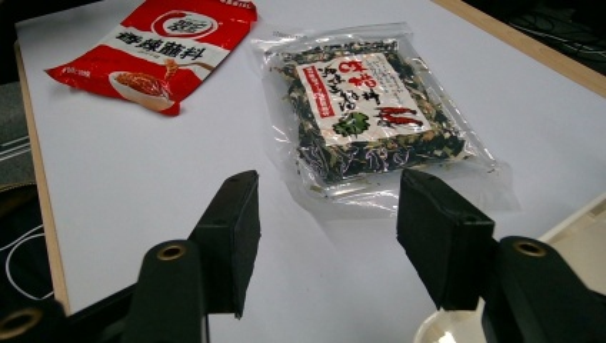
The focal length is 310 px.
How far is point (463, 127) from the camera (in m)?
0.281
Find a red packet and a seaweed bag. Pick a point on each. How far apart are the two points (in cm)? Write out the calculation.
Red packet: pixel (147, 65), depth ≈ 33.0 cm
Seaweed bag: pixel (366, 117), depth ≈ 28.0 cm
Offset in the image plane ≈ 23.2 cm
Depth offset = 33.0 − 28.0 = 5.0 cm
Total distance = √(offset in the image plane² + depth offset²) = √(23.2² + 5.0²) = 23.7 cm
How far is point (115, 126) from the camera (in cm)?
30.1
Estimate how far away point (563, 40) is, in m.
1.526
